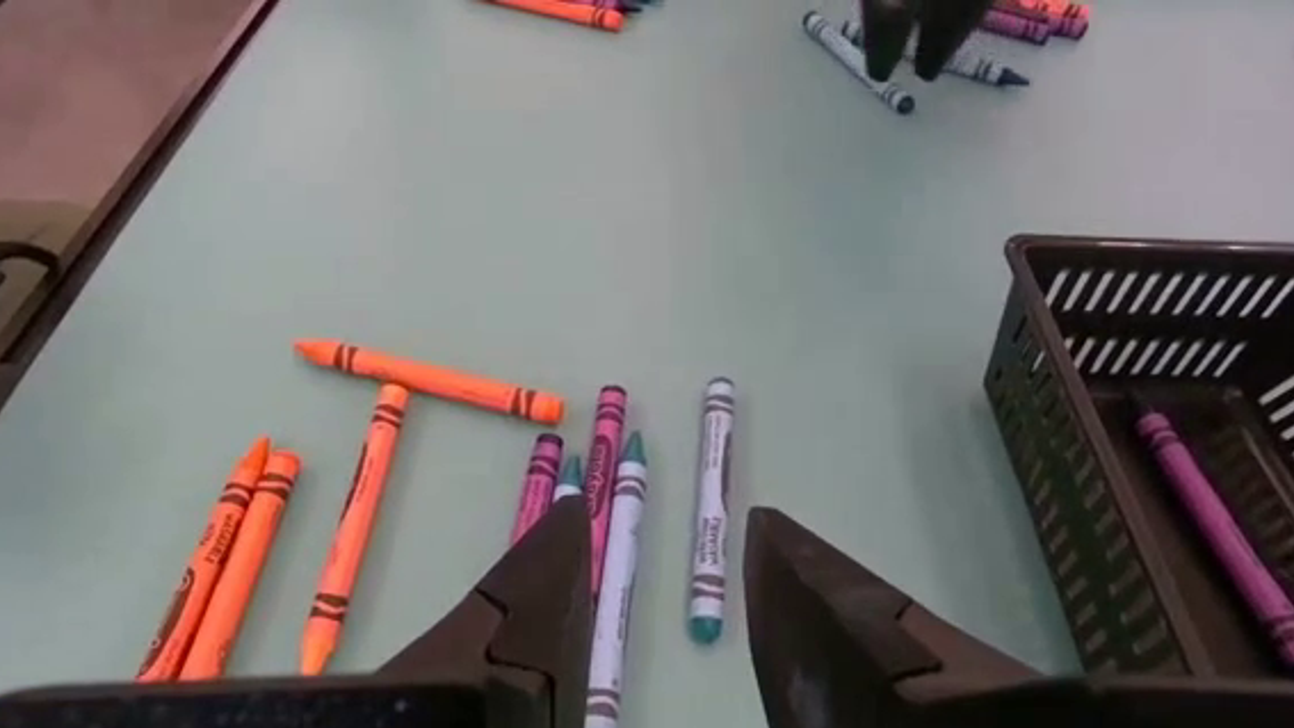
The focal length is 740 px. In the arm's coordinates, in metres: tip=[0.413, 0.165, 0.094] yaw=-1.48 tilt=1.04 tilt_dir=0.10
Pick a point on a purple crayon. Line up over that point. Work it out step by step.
Purple crayon: at (1263, 594)
Where the gripper would land: (651, 717)
Error right in the image ≈ 0.165 m
Error up in the image ≈ 0.031 m
Image right, in the arm's axes = (cos(yaw), sin(yaw)) = (cos(-1.48), sin(-1.48)) = (0.091, -0.996)
Image up, in the arm's axes = (-sin(yaw), cos(yaw)) = (0.996, 0.091)
Move = error right × image right + error up × image up = 0.165 × (0.091, -0.996) + 0.031 × (0.996, 0.091) = (0.046, -0.162) m
Goal = tip + move = (0.413, 0.165) + (0.046, -0.162) = (0.459, 0.003) m
Length of the move = √(0.046² + (-0.162)²) = 0.168 m
Lined up already (within 0.02 m)? 0.168 ≥ 0.02, so no
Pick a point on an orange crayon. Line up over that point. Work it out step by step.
Orange crayon: at (375, 464)
Where the gripper would land: (651, 717)
Error right in the image ≈ -0.077 m
Error up in the image ≈ 0.066 m
Image right, in the arm's axes = (cos(yaw), sin(yaw)) = (cos(-1.48), sin(-1.48)) = (0.091, -0.996)
Image up, in the arm's axes = (-sin(yaw), cos(yaw)) = (0.996, 0.091)
Move = error right × image right + error up × image up = -0.077 × (0.091, -0.996) + 0.066 × (0.996, 0.091) = (0.059, 0.083) m
Goal = tip + move = (0.413, 0.165) + (0.059, 0.083) = (0.472, 0.248) m
Length of the move = √(0.059² + 0.083²) = 0.102 m
Lined up already (within 0.02 m)? 0.102 ≥ 0.02, so no
